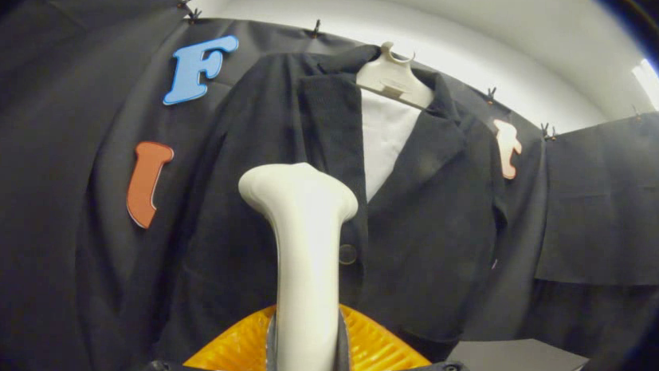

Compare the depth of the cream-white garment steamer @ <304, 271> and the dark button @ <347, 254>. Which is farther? the dark button
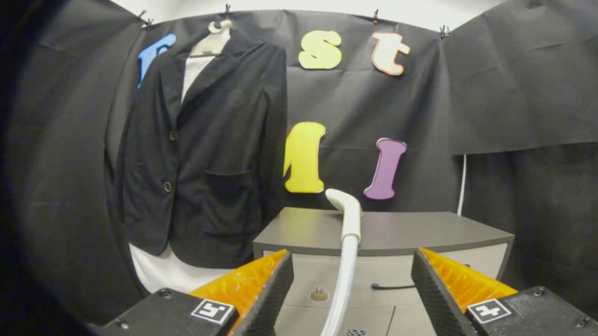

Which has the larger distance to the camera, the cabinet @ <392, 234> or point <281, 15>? point <281, 15>
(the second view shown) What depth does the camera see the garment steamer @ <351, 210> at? about 450 mm
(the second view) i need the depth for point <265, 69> about 487 mm
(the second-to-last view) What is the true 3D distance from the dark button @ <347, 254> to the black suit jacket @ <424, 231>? about 92 mm
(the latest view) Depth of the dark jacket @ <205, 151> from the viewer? about 459 mm
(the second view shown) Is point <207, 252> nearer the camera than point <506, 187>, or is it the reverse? point <207, 252>
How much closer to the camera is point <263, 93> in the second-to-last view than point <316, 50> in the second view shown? 642 mm
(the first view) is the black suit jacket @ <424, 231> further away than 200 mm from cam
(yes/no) yes
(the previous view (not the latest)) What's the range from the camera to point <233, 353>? about 77 mm
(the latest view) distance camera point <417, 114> about 934 mm
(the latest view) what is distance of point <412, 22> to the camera about 894 mm
